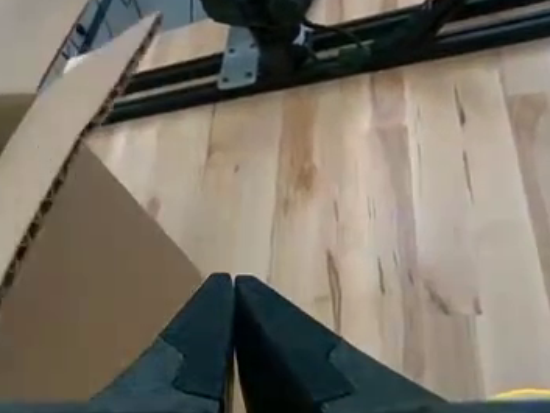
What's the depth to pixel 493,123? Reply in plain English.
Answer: Relative to the camera, pixel 493,123 sits at a depth of 20.4 in.
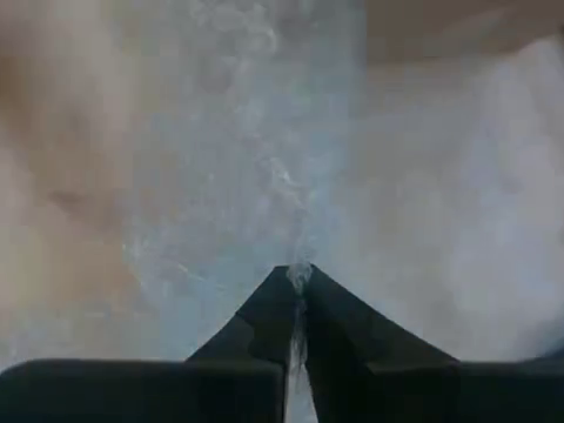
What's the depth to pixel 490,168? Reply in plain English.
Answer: Relative to the camera, pixel 490,168 sits at a depth of 14.2 in.
